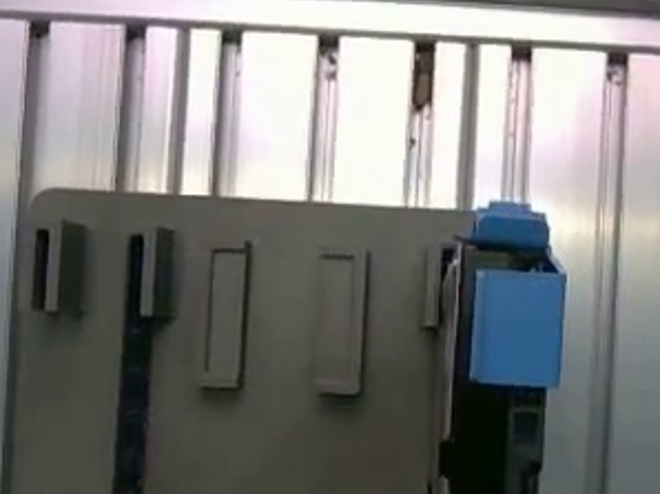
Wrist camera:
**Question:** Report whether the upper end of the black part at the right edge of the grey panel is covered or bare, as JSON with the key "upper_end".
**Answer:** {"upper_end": "covered"}

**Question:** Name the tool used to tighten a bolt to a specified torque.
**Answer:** A torque wrench

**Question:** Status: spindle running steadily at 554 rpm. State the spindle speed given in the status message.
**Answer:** 554 rpm

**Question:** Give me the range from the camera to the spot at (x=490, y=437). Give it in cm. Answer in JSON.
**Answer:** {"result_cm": 19.9}

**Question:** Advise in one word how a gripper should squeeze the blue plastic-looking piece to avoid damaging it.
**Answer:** Gently

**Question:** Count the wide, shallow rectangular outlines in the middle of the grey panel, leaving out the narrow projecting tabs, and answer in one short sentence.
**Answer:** There are two wide rectangular outlines in the middle of the panel.

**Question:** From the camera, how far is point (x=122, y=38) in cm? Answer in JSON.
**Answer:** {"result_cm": 38.3}

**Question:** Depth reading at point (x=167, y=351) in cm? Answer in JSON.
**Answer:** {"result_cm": 35.9}

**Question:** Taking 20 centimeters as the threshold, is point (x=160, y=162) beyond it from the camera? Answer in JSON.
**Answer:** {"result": true}

